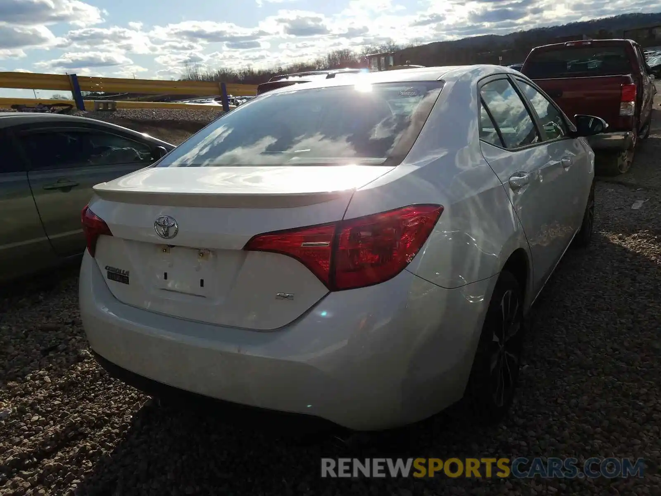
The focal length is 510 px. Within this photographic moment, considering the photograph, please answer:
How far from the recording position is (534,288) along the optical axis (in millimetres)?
2725

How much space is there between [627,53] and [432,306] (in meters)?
8.40

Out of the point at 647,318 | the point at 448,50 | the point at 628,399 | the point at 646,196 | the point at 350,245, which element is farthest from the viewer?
the point at 448,50

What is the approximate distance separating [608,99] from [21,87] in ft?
39.5

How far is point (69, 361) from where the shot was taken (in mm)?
3199

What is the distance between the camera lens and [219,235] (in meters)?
1.73

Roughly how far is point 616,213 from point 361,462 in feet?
15.6

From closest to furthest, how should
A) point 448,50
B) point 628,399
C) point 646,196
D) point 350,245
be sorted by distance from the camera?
1. point 350,245
2. point 628,399
3. point 646,196
4. point 448,50

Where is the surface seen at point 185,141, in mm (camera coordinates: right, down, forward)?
(-803, -588, 2828)

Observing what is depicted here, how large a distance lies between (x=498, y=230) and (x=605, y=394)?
1.12 m

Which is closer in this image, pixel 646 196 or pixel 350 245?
pixel 350 245

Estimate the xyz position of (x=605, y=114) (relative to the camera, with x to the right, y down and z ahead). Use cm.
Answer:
(378, -183, 700)

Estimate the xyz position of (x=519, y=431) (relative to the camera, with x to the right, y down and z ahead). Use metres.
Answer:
(0.86, 0.84, 2.33)

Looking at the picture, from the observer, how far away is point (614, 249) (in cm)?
453

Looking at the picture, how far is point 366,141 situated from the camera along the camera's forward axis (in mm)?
2180

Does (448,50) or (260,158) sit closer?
(260,158)

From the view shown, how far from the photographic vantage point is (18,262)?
4.00 m

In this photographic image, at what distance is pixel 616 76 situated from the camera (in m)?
6.92

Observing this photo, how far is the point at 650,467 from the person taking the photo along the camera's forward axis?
207 centimetres

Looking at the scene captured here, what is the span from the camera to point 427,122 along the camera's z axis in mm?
2180

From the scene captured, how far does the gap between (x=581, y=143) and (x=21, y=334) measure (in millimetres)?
4416

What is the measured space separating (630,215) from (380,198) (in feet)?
16.0
